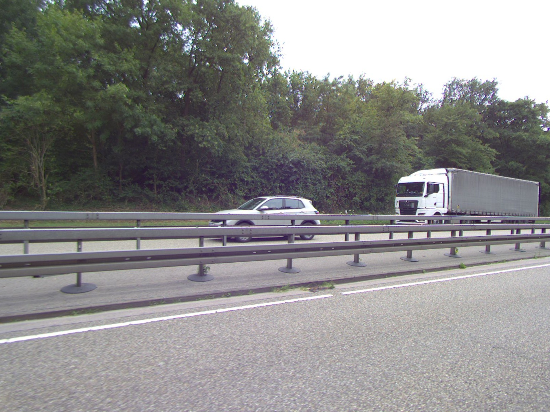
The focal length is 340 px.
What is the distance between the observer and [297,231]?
7467mm

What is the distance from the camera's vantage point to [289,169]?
2774 centimetres

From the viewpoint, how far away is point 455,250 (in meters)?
10.8

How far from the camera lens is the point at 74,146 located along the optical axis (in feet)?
76.2

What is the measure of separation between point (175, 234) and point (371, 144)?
2852cm

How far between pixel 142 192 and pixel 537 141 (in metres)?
47.3

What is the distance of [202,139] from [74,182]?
26.1 feet

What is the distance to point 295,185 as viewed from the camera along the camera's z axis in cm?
2803

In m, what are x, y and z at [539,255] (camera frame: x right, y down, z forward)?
(8.73, 1.59, 10.99)

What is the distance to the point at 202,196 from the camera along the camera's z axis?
79.5 ft

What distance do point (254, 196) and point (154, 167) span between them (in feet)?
25.8

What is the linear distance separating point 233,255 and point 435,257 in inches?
249

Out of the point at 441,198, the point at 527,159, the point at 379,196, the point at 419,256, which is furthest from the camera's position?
the point at 527,159

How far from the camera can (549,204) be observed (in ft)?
172

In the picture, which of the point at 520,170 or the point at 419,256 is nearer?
the point at 419,256

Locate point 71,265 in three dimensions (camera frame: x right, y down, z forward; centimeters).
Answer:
(-310, 88, 523)

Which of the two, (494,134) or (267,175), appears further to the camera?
(494,134)

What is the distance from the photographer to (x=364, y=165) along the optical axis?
3125 cm

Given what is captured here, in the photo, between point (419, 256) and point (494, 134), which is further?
point (494, 134)

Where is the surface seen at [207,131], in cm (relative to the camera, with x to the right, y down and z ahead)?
(-393, -416, 1979)

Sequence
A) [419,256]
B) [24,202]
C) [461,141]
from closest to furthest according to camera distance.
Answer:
[419,256]
[24,202]
[461,141]

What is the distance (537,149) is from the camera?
43.0 m

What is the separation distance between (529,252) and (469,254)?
2719 millimetres
